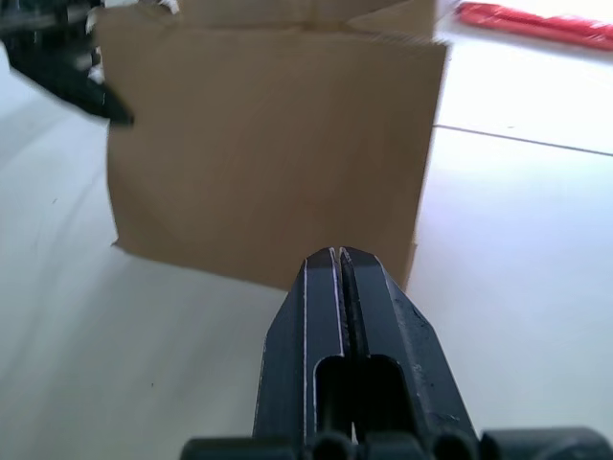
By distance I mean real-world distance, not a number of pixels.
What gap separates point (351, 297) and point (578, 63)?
18.84 inches

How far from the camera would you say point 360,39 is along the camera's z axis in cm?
13.1

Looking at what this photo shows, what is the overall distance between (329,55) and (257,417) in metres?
0.12

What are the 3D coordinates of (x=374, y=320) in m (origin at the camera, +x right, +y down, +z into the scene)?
(0.013, 0.016, 0.066)

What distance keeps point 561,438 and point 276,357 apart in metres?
0.04

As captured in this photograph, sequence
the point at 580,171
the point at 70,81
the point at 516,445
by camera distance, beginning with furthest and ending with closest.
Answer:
1. the point at 580,171
2. the point at 70,81
3. the point at 516,445

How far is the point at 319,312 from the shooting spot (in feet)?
0.23

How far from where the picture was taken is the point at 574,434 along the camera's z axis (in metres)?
0.05

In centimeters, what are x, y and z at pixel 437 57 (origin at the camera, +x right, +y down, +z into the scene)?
(4.7, -6.0, 13.0)

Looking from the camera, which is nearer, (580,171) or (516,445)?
(516,445)

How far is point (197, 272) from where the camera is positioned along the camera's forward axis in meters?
0.24

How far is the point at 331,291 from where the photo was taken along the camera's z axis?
7.3 centimetres

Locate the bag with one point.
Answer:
[268,145]

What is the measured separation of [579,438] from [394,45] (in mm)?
121

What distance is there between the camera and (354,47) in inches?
5.22

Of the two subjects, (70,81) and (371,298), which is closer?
(371,298)

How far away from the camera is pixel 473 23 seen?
1.489 ft

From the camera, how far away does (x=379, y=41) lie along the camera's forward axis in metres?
0.13
